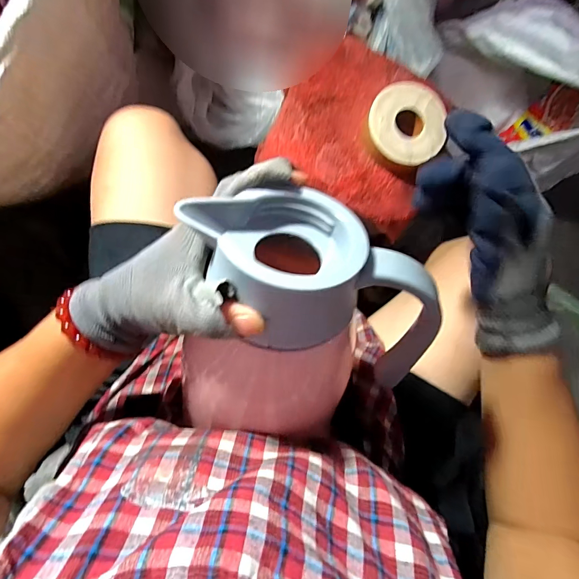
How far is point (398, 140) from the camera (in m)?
0.437
